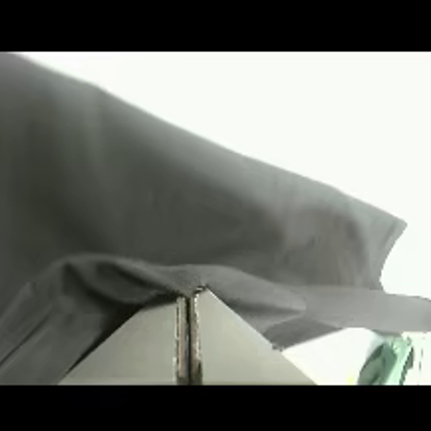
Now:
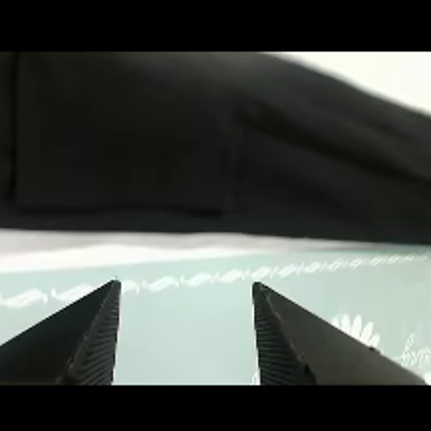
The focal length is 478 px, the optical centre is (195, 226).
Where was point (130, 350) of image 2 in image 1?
out of view
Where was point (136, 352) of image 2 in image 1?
out of view
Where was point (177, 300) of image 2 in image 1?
out of view
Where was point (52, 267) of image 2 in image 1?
out of view
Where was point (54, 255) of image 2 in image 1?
out of view
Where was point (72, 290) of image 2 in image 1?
out of view
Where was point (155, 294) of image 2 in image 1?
out of view
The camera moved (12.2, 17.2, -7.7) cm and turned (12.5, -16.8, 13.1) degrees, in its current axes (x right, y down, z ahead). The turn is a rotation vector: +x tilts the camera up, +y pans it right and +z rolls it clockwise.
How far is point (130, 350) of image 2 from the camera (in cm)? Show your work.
Same point in image 1: out of view, so can't triangulate
Depth ≈ 34.7 cm
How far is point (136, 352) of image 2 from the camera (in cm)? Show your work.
Same point in image 1: out of view, so can't triangulate
Depth ≈ 35.0 cm
